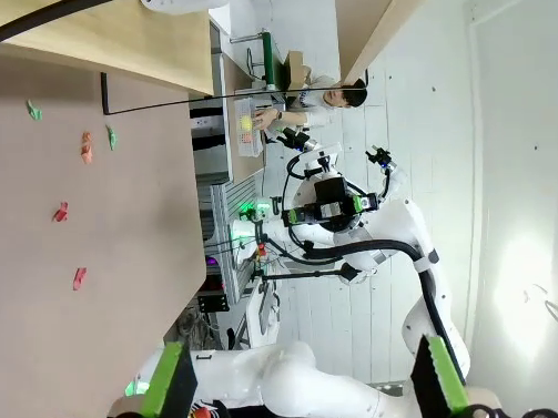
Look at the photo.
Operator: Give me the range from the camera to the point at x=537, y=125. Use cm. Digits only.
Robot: 231
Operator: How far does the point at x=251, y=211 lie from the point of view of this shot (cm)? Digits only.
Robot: 233
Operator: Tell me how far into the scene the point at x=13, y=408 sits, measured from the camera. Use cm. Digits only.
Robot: 29
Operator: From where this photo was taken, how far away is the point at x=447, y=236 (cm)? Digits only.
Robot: 368
